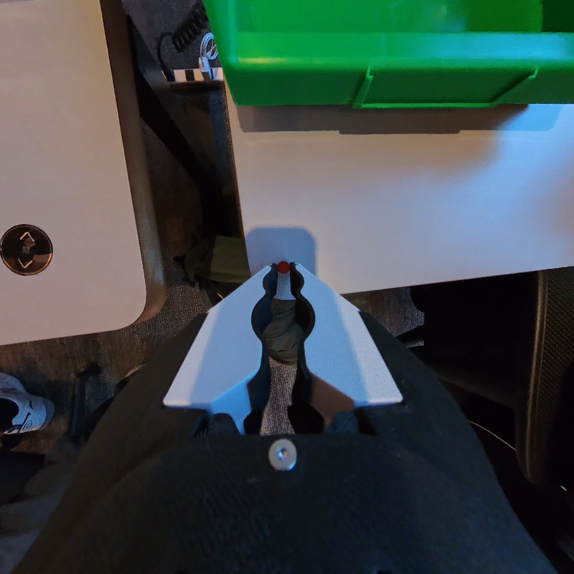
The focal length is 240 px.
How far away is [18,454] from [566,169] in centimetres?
91.6

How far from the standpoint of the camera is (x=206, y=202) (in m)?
0.853

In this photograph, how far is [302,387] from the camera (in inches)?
2.98

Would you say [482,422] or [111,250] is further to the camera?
[482,422]

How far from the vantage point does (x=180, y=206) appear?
0.850 metres

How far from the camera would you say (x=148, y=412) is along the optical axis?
62mm

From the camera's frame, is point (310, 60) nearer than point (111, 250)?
Yes

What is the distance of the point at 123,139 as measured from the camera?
0.550ft

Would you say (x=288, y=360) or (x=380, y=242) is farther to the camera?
(x=288, y=360)

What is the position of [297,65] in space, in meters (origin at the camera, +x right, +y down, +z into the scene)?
(0.005, -0.095, 0.104)

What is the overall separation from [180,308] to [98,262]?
2.457 ft

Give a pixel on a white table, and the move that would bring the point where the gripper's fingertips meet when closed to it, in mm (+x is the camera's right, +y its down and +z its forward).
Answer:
(404, 201), offset (79, -43, 6)

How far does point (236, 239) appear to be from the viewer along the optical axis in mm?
377

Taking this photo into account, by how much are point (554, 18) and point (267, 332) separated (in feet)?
1.086

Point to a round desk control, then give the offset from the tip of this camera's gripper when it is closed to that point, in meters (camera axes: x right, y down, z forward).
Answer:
[26, 249], offset (-0.180, -0.013, 0.014)

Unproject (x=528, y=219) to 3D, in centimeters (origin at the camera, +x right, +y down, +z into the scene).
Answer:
(16.5, -4.6, 16.4)

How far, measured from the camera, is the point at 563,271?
20.0cm

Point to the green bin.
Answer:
(372, 77)

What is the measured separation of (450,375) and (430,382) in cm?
37.0

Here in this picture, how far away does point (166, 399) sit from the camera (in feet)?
0.213
